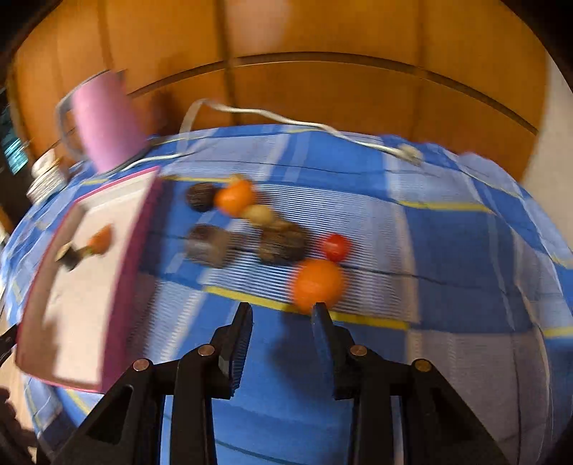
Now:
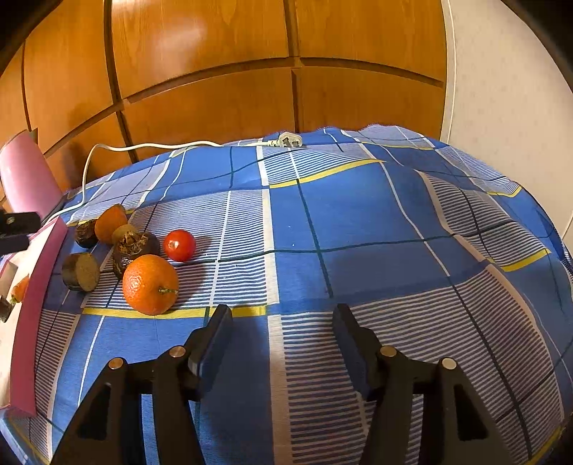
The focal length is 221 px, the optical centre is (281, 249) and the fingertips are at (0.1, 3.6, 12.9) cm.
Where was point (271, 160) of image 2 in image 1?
[400, 174]
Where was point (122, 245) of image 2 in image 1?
[274, 232]
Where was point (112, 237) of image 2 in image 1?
[243, 214]
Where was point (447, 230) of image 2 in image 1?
[520, 289]
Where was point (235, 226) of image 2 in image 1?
[377, 238]
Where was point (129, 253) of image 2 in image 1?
[282, 243]
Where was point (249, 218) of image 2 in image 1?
[388, 233]
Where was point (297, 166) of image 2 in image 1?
[423, 189]
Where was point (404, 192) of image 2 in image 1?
[501, 247]
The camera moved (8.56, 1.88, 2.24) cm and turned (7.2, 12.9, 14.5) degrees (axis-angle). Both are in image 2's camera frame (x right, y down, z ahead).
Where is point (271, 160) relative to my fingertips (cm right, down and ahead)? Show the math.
In image 1: (400, 174)
Lens distortion: too large to triangulate
Depth by eye ≈ 25.7 cm
Right of the camera ≈ -1.3 cm
Down from the camera ≈ -11.1 cm
From the fingertips = (right, down, depth) − fingertips = (-1.3, -11.1, 25.7) − (0.1, 3.6, 12.9) = (-1.4, -14.7, 12.8) cm
Would the fingertips close on that exact spot? no
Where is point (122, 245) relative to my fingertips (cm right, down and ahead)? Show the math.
In image 1: (274, 232)
Lens distortion: too large to triangulate
Depth by eye ≈ 15.0 cm
Right of the camera ≈ -13.3 cm
Down from the camera ≈ -0.4 cm
From the fingertips = (right, down, depth) − fingertips = (-13.3, -0.4, 15.0) − (0.1, 3.6, 12.9) = (-13.4, -4.0, 2.1) cm
Would the fingertips close on that exact spot? no
